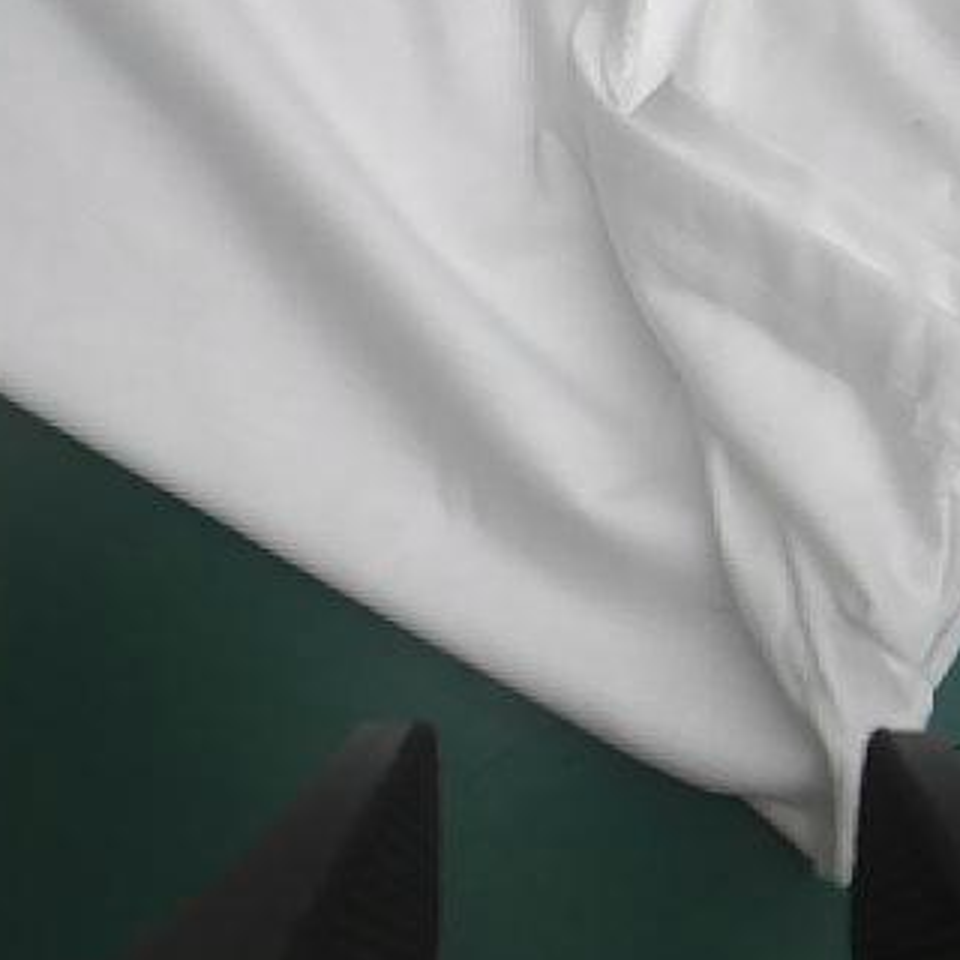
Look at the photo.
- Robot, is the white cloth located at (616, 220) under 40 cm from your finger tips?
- yes
